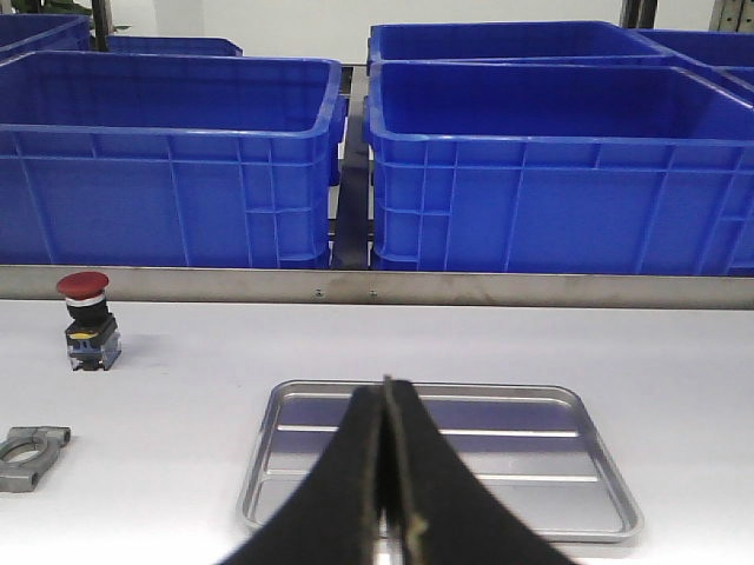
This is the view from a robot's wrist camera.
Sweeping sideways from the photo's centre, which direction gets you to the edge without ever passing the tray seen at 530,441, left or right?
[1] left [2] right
1
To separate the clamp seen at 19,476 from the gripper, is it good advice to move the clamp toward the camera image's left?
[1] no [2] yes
2
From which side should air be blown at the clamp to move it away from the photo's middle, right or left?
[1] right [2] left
1
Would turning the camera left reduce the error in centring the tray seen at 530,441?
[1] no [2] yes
1
